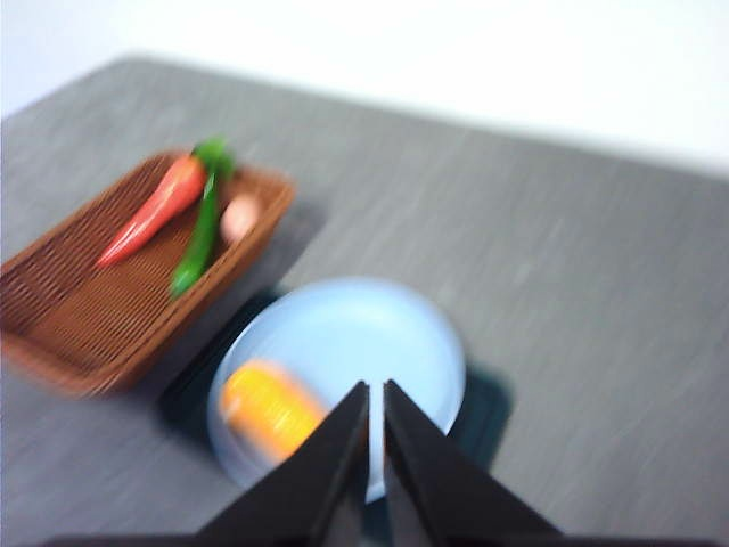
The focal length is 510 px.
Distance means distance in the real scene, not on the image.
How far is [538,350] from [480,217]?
20.0cm

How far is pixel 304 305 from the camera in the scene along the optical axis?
1.591 feet

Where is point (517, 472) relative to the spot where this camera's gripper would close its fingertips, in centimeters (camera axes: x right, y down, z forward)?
(10.7, 12.0, 26.3)

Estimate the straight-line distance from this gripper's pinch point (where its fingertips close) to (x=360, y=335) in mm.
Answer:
356

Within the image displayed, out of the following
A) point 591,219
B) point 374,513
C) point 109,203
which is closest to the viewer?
point 374,513

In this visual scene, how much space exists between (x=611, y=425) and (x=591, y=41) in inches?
18.09

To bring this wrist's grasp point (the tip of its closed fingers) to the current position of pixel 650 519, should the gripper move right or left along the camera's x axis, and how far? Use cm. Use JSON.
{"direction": "right", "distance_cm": 19.3}

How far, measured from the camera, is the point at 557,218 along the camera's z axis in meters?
0.60

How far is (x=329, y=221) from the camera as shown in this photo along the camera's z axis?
2.004 feet

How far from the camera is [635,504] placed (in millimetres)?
367

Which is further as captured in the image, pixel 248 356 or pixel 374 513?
pixel 248 356

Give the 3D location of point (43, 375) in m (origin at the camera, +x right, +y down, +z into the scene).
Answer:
(-0.246, 0.077, 0.385)

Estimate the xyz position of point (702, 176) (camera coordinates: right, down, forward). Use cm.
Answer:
(41.6, -12.1, 65.3)

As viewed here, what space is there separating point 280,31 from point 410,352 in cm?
58.6

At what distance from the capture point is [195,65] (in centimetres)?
92.6

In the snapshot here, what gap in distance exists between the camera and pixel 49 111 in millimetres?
834

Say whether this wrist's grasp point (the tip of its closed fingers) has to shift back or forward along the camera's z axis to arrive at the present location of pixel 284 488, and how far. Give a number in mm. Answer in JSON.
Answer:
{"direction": "back", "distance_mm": 48}

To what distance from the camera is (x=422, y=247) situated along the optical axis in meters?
0.57

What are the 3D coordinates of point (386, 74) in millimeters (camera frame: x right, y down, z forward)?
(20, -294, 767)

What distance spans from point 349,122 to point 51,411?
0.54m

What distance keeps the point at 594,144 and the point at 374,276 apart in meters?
0.39

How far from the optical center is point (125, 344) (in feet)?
1.52

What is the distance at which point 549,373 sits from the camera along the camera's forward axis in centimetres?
44.9

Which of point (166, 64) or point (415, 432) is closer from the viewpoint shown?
point (415, 432)

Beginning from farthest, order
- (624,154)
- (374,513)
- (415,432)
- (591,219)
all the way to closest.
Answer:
1. (624,154)
2. (591,219)
3. (374,513)
4. (415,432)

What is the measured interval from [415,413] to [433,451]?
1.6cm

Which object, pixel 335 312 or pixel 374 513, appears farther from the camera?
pixel 335 312
